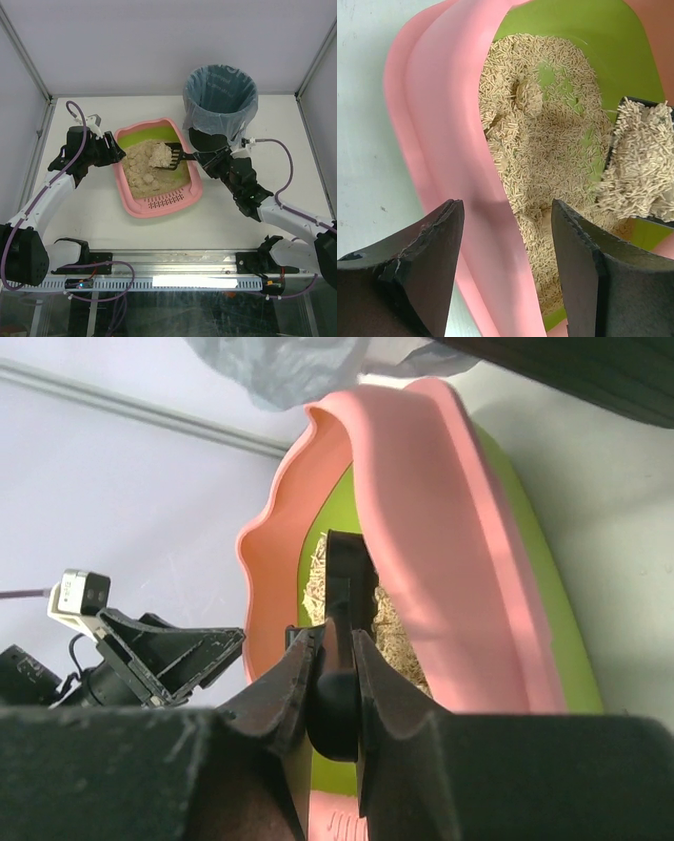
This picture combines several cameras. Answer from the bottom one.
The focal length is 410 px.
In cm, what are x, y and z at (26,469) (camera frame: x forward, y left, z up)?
(68.6, 53.0, 20.9)

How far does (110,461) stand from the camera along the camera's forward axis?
75.0 cm

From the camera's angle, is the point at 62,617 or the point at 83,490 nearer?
the point at 62,617

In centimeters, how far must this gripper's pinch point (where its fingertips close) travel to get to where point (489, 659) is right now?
7.6

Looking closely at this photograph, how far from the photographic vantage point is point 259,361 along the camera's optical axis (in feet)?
0.34

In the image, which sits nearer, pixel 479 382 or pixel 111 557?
pixel 479 382

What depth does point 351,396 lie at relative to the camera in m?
0.25

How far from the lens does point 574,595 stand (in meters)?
0.25

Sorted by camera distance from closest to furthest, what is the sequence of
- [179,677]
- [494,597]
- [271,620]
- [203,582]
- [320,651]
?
1. [320,651]
2. [494,597]
3. [179,677]
4. [271,620]
5. [203,582]

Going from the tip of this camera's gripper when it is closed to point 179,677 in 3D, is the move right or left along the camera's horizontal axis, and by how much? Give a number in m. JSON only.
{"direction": "left", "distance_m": 0.135}

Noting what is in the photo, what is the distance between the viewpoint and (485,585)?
0.653 feet

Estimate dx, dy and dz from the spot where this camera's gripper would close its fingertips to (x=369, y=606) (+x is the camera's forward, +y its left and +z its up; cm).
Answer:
(5.6, -1.7, 1.0)

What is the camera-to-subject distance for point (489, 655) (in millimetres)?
182

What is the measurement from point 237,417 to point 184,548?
0.28 meters

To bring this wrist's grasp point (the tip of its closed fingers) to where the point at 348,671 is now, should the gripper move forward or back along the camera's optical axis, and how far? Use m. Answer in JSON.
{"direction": "back", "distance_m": 0.044}

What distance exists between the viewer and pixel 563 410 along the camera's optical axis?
27.7cm

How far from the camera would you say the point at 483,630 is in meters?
0.19

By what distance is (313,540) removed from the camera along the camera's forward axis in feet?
1.50

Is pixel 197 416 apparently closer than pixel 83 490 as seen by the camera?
No

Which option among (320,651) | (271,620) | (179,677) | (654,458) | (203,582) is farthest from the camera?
(203,582)

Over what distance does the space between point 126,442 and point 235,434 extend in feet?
0.68

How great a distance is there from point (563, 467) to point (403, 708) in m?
0.26

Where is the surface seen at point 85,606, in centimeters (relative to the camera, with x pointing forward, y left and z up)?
(37.1, 23.1, -1.3)

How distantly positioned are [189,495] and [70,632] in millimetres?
328

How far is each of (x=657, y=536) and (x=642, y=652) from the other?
62mm

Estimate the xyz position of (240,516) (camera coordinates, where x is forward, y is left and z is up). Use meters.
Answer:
(0.852, 0.204, 0.156)

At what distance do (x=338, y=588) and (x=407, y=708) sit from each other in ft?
0.40
